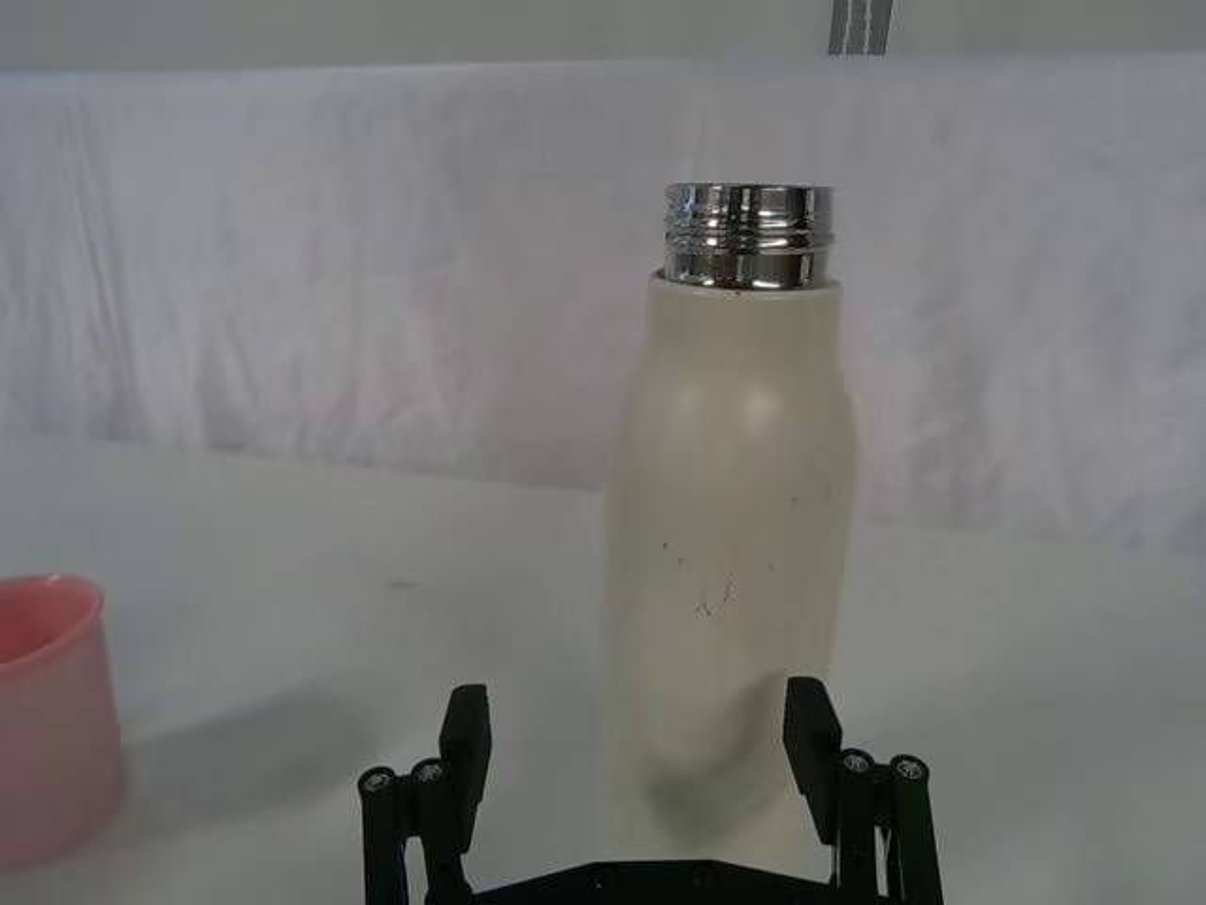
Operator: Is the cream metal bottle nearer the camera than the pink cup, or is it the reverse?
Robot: the cream metal bottle
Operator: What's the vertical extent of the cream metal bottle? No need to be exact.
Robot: 9 in
